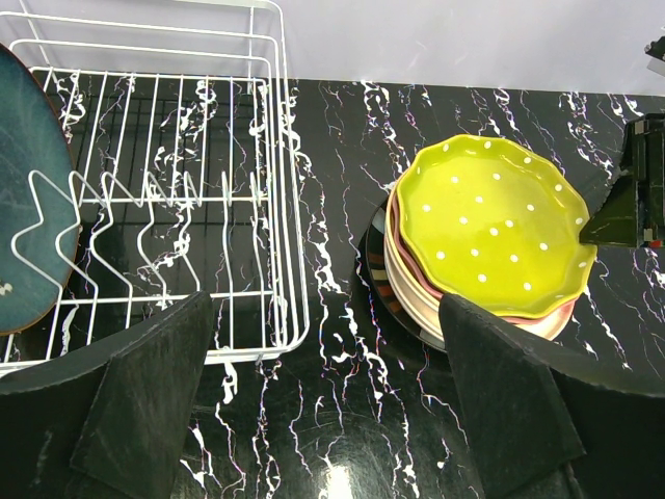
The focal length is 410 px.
fingertips—the blue plate at (33, 145) distance?
=> around 33.6 cm
Along the approach axis only, how far from the fingertips to the yellow plate at (493, 218)?
=> around 20.0 cm
which way to nudge the arm for the yellow plate at (493, 218), left or right
=> right
Tell me the along-axis distance from the gripper's tips to the rack at (183, 197).
=> around 25.9 cm
left or right of the jaws: the rack at (183, 197)
=> left
